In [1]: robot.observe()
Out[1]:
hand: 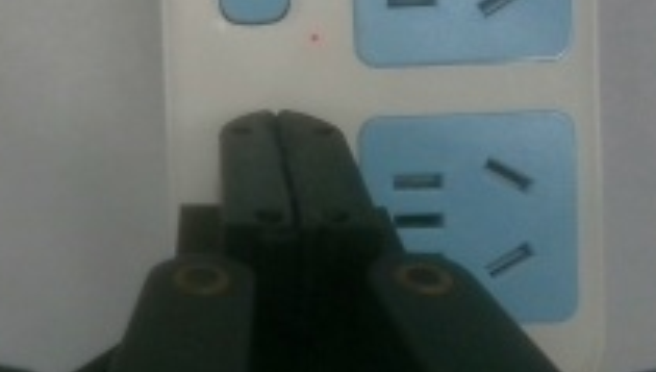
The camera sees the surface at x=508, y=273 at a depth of 11.6 centimeters.
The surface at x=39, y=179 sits 13.4 centimeters from the camera.
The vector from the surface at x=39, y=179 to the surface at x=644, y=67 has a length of 12.5 centimeters.
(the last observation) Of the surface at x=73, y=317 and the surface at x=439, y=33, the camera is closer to the surface at x=439, y=33.
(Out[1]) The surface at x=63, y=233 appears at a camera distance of 13.6 centimeters.
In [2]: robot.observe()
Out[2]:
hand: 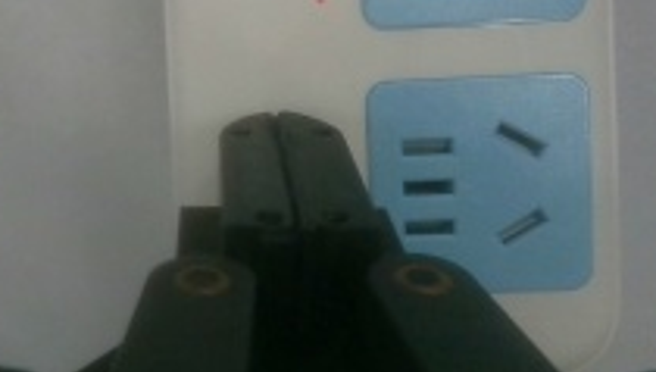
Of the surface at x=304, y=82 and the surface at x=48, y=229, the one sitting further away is the surface at x=48, y=229.
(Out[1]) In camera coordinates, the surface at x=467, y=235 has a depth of 11.4 centimeters.
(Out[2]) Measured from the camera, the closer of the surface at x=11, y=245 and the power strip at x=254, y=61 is the power strip at x=254, y=61.
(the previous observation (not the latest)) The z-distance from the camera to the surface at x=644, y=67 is 14.6 centimeters.
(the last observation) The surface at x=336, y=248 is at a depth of 7.6 centimeters.
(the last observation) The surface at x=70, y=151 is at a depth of 13.2 centimeters.
